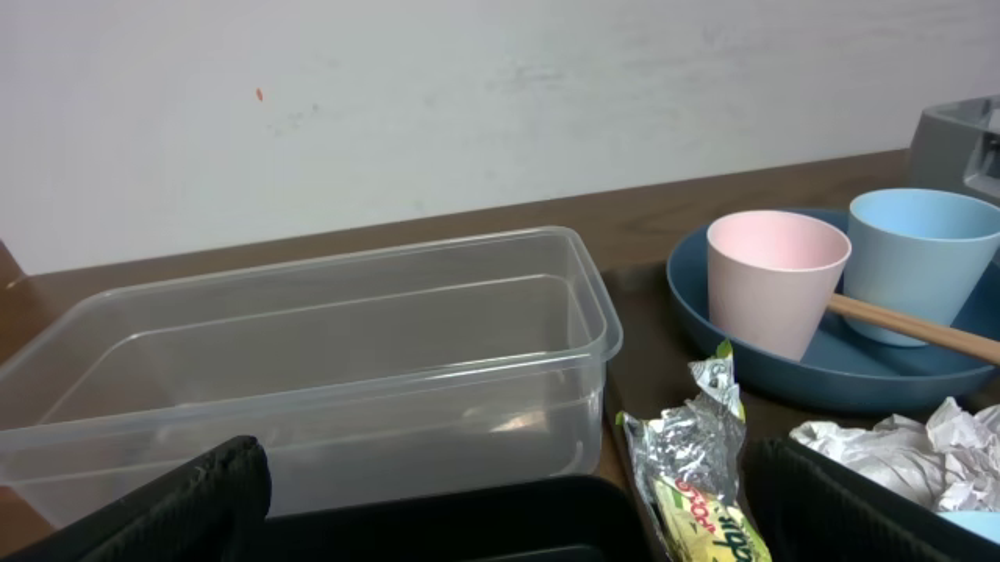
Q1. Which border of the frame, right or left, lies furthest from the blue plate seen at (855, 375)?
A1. Left

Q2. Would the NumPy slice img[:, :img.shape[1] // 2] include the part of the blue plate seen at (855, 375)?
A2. No

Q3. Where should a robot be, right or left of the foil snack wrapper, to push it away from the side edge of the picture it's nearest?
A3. Right

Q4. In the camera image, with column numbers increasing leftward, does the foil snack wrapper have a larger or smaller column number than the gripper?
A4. Smaller

